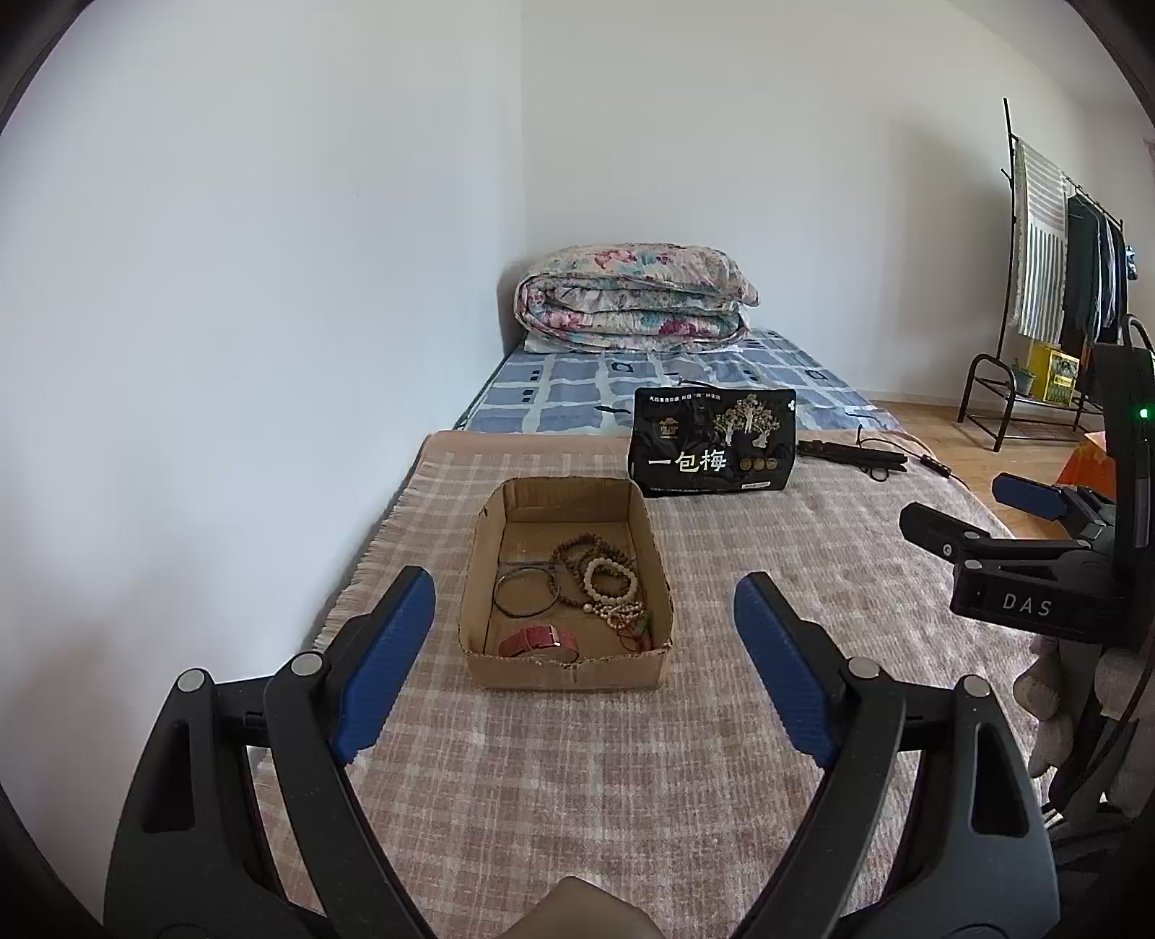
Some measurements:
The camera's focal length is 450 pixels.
Determine the physical width of the black snack bag. 14.9 centimeters
For this photo, is the folded floral quilt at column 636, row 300 or the red watch strap closer to the camera? the red watch strap
What depth would a depth sensor at the camera report for the black snack bag? 58.7 centimeters
